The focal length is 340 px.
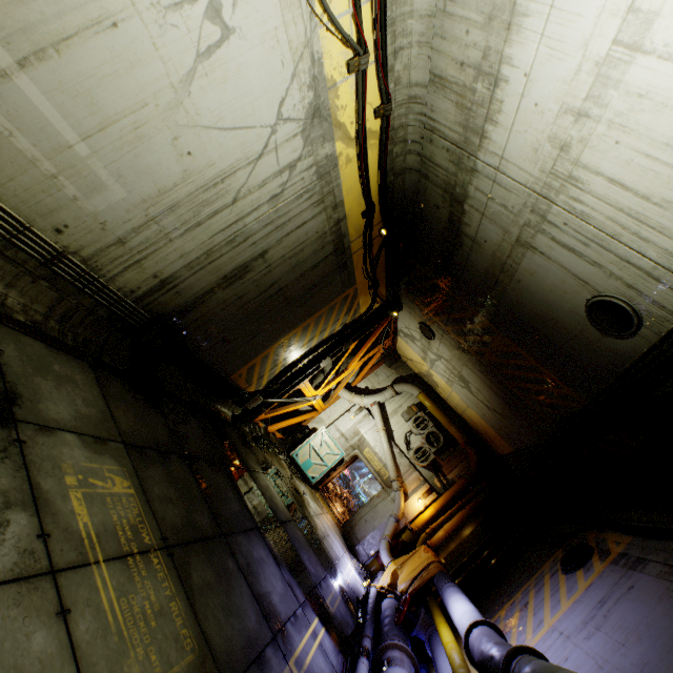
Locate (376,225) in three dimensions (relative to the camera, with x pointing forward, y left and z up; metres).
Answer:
(8.45, -1.02, 2.79)

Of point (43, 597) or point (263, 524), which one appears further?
point (263, 524)

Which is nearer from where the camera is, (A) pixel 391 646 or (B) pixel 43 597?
(B) pixel 43 597

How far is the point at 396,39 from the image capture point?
5.30 m

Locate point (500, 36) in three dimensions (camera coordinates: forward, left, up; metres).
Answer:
(4.44, -2.16, 3.96)

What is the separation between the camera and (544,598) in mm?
6922

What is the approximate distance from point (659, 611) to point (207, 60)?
9315 mm

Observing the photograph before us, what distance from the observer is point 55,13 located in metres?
3.07

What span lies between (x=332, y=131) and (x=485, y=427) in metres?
12.3

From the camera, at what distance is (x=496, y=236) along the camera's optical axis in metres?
6.68

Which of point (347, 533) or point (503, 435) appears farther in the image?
point (347, 533)

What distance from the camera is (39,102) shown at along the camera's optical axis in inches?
134

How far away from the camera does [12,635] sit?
211cm

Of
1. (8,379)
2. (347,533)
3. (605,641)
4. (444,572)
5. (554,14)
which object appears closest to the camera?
(8,379)

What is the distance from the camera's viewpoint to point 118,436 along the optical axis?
454 centimetres

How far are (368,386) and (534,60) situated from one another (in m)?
13.9

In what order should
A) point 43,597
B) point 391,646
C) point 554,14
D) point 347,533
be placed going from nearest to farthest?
1. point 43,597
2. point 554,14
3. point 391,646
4. point 347,533

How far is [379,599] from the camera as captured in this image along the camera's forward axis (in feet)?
34.7

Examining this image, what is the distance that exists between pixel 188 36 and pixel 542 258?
6.18 metres

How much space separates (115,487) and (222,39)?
5.34 metres

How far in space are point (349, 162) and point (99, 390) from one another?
5.76 meters

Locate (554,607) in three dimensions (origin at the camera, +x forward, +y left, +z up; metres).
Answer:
(6.44, -4.18, -5.18)

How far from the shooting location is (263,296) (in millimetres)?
7625
